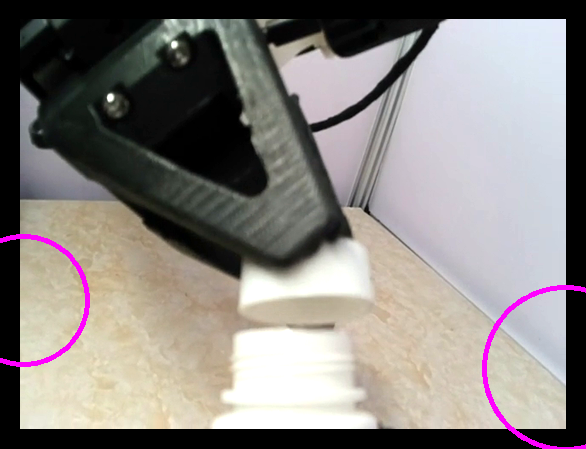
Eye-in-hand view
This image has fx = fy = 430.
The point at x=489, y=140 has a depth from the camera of 0.695m.
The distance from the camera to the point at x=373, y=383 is 0.465m.
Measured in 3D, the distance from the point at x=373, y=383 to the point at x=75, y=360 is 0.315m.
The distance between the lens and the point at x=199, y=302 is 0.520m.
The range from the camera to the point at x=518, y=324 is 0.643m.
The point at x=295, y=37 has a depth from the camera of 0.148m.
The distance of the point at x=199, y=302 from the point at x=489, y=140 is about 0.538m.
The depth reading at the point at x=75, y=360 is 0.386m.
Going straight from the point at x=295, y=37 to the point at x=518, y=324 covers 0.657m.
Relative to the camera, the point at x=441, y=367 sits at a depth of 0.515m.
